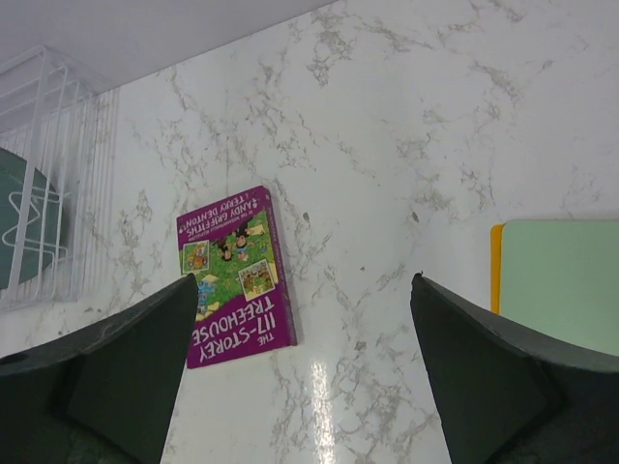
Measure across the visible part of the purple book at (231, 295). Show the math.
Actual span ≈ 19.2 cm
Edges: (215, 203), (242, 355)
Span in pixels = √((242 − 215)² + (355 − 203)²) = 154 px
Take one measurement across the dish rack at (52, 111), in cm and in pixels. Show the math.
Actual span ≈ 39.8 cm
Edges: (56, 51), (56, 301)
Span in pixels = 301 − 51 = 250 px
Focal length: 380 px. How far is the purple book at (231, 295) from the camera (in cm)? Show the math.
Distance from the camera = focal length × actual span ÷ span in pixels = 380 × 19.2 ÷ 154 = 47.4 cm
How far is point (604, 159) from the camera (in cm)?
36.2
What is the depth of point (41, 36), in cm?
56.3
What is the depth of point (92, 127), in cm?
66.9
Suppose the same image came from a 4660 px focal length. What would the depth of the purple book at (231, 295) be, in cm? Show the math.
Distance from the camera = focal length × actual span ÷ span in pixels = 4660 × 19.2 ÷ 154 = 581.0 cm
